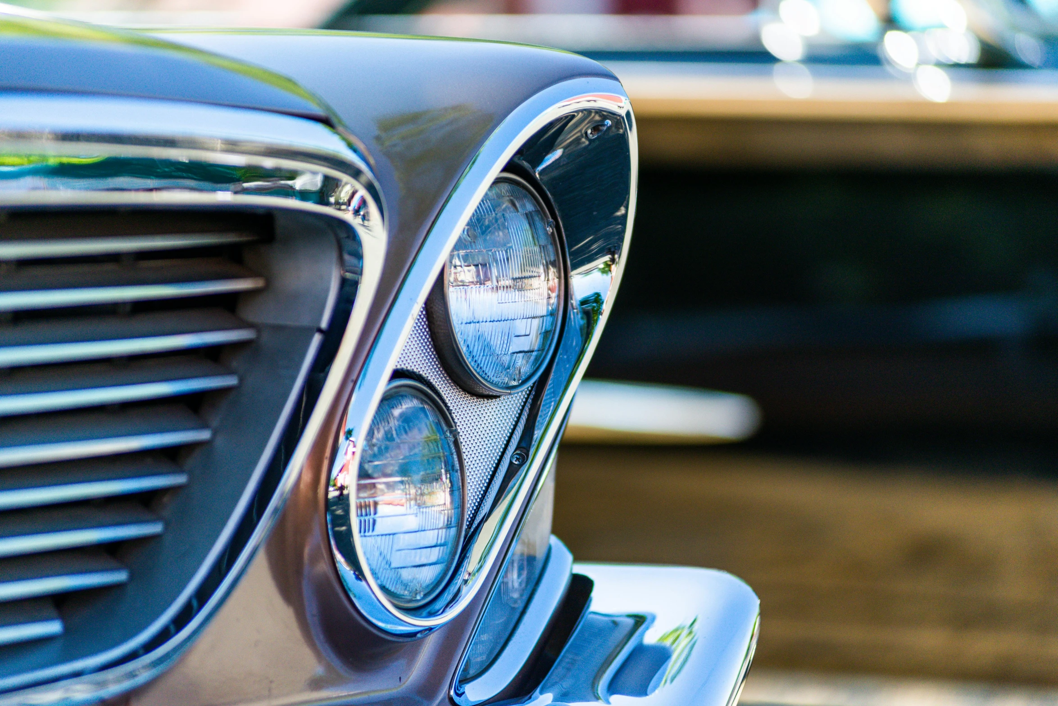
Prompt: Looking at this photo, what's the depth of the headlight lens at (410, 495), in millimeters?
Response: 1049 mm.

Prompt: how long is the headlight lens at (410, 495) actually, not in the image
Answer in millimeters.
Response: 141 mm.

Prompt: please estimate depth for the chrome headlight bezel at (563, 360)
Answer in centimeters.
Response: 116.5 cm.

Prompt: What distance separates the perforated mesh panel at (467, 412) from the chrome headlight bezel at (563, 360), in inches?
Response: 3.5 in.

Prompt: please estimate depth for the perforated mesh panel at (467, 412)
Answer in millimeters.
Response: 1112 mm.

